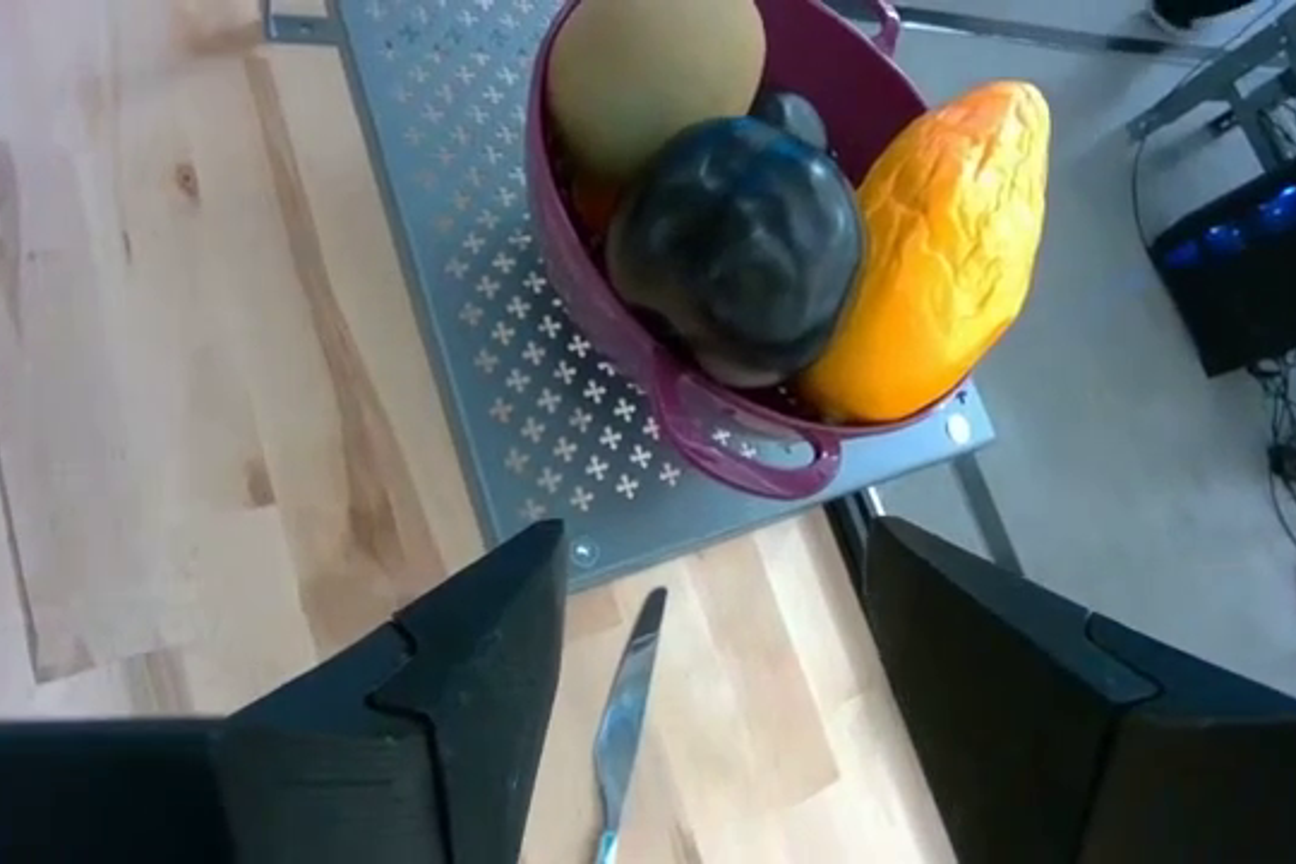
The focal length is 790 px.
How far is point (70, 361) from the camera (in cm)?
30.6
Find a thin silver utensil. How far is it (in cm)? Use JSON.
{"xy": [625, 716], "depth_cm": 35.8}
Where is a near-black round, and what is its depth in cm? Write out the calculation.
Position in the image: (733, 229)
Opposite edges: (631, 190), (848, 298)
Apparent size = sqrt((848 - 631)^2 + (298 - 190)^2) = 242 px
True size: about 5.0 cm
Depth = focal length * true size / apparent size = 790 * 5.0 / 242 = 16.3 cm
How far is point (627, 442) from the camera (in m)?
0.249
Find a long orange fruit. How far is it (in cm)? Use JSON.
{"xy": [932, 246], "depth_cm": 18.9}
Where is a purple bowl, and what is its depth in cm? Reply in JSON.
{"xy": [668, 387], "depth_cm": 17.2}
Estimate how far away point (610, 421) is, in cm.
24.8
